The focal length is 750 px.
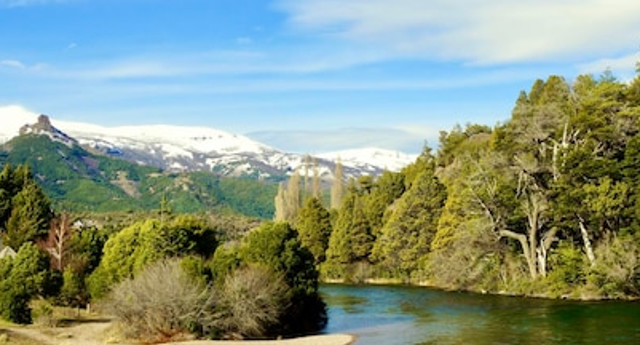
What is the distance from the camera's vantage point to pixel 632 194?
71.7 m

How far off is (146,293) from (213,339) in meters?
5.22

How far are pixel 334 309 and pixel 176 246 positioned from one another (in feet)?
61.9

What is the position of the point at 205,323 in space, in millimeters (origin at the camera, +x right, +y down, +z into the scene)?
(-7410, 9770, 48627)

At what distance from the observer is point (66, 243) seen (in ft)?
257

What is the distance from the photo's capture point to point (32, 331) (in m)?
51.8

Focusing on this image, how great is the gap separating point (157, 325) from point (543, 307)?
34452mm

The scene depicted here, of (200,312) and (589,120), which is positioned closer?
(200,312)

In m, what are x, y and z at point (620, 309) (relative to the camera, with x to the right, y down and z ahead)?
(24.86, 11.31, 60.30)

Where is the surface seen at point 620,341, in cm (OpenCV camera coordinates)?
(1774, 996, 4300)

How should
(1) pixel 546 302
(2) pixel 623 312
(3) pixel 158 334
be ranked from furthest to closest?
(1) pixel 546 302 → (2) pixel 623 312 → (3) pixel 158 334

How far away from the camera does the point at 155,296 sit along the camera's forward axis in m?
48.4

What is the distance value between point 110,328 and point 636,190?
4983cm

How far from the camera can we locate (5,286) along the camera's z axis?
55584 millimetres

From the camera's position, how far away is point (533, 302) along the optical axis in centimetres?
7003

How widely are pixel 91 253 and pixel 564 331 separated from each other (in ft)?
155

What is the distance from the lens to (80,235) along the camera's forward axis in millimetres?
78401

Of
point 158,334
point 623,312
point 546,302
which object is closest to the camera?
point 158,334

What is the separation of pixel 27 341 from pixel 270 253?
1707cm

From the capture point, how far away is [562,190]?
2956 inches

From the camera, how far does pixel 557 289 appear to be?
74.9 m

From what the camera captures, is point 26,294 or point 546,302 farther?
point 546,302
